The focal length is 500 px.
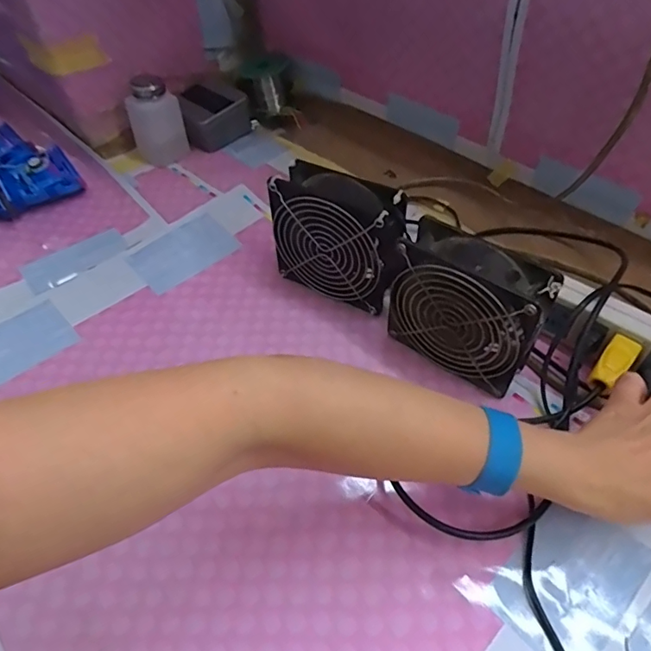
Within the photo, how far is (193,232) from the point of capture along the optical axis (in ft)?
1.852

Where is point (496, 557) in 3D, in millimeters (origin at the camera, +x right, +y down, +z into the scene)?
(117, 160, 343)

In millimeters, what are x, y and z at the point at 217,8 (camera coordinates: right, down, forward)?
(-151, -442, 693)

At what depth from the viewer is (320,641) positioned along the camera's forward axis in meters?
0.315

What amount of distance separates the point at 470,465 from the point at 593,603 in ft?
0.471

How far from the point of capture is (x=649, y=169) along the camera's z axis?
1.539ft

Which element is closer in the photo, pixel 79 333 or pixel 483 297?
pixel 483 297

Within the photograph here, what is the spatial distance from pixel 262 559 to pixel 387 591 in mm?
87

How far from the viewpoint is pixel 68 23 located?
720 millimetres

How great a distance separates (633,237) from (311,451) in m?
0.446

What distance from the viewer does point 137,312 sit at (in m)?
0.496

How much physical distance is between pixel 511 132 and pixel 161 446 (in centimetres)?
50.4

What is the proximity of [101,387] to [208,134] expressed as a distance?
522 mm

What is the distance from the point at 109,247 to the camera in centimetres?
55.4

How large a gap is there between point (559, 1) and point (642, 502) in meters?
0.410

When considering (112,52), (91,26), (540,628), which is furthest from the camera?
(112,52)

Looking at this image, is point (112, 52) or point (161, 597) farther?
point (112, 52)

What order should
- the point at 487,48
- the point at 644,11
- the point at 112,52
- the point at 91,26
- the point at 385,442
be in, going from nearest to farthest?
1. the point at 385,442
2. the point at 644,11
3. the point at 487,48
4. the point at 91,26
5. the point at 112,52

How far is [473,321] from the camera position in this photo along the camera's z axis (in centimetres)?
38.3

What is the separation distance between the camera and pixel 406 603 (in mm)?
327

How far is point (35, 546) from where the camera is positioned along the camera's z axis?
0.626ft

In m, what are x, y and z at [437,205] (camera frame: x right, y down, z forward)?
(0.135, -0.145, 0.599)
